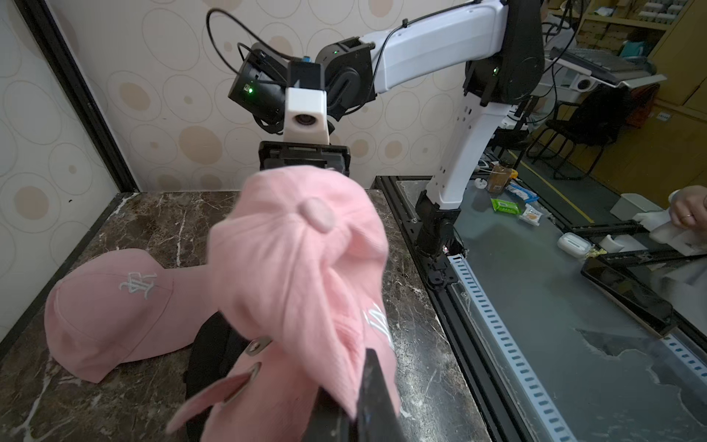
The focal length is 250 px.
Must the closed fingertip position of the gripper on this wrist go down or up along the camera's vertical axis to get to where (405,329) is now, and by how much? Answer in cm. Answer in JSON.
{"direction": "down", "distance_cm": 14.4}

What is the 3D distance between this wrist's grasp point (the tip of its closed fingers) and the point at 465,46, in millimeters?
375

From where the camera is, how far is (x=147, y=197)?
0.642 meters

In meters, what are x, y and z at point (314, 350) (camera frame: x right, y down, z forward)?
(-0.010, 0.034, 0.069)

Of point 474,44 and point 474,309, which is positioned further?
point 474,309

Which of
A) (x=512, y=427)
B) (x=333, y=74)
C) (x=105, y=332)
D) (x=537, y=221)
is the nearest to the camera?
(x=333, y=74)

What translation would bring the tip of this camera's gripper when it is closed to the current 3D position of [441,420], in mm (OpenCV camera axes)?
(137, 235, 280)

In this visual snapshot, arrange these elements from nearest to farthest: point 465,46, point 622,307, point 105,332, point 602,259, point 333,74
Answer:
point 333,74, point 465,46, point 105,332, point 622,307, point 602,259

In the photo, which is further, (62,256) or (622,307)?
(622,307)

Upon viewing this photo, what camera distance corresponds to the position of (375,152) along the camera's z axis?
792mm

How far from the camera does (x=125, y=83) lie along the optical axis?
22.21 inches

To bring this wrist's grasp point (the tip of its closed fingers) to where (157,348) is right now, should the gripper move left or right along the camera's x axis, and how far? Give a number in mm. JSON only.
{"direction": "left", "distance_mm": 304}

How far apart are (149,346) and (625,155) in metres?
3.645

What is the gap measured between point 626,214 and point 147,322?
10.700 feet

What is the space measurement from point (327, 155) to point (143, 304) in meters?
0.373

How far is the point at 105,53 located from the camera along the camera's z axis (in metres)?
0.527

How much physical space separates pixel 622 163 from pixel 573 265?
2.780 metres

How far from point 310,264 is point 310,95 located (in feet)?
0.595

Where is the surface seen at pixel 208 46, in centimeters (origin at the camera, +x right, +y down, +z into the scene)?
(-31.7, -36.2, 55.3)

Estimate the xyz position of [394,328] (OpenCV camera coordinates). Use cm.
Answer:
(8.4, 19.3, 47.0)

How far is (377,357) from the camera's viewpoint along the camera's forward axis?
0.083 meters

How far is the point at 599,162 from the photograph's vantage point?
2580mm

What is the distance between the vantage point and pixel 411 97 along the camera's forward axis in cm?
70.5

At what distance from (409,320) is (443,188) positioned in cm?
25.0

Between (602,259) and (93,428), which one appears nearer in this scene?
(93,428)

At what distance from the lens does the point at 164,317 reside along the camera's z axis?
1.316 ft

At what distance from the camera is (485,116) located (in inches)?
15.36
